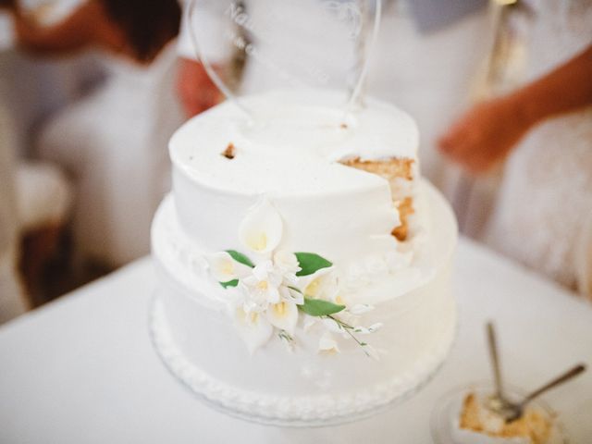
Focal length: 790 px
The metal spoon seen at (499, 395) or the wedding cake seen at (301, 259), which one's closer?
wedding cake
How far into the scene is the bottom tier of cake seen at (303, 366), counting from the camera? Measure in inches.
29.3
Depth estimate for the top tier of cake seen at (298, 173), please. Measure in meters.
0.718
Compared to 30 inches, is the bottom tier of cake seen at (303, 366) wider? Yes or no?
No.
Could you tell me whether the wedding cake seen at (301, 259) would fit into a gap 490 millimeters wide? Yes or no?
Yes.
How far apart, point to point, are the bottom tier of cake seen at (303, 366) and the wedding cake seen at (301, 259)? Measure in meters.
0.114
